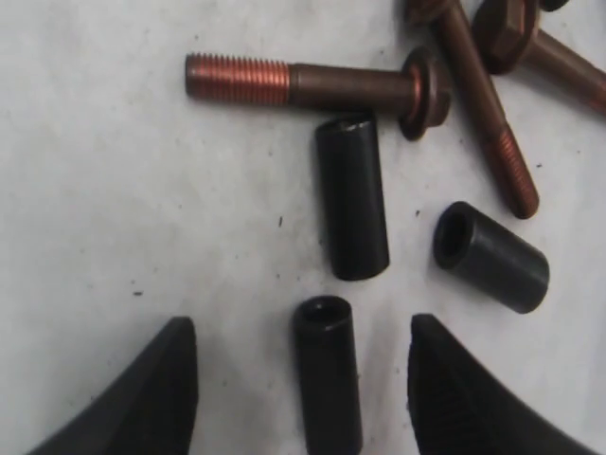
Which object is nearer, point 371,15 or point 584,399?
point 371,15

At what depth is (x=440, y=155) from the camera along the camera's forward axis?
129 mm

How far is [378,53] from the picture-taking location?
0.119 metres

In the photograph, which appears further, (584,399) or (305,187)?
(584,399)

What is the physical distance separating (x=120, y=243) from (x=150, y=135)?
26 millimetres

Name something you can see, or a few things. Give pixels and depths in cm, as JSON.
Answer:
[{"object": "bolt", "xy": [312, 84], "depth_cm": 10.9}]

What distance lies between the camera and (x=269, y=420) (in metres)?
0.128

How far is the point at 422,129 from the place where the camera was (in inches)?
4.52

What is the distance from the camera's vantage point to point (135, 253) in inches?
4.32

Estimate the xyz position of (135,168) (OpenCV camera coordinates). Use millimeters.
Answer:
(-38, -9, 106)

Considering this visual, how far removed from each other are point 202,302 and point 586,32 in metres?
0.131

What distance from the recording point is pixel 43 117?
0.099 metres

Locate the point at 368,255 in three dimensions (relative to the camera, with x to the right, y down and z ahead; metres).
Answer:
(0.015, 0.012, 0.114)

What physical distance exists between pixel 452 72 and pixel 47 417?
0.130 m

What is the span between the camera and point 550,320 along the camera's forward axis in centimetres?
15.3

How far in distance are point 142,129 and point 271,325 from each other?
0.059 metres

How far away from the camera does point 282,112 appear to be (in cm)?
11.4
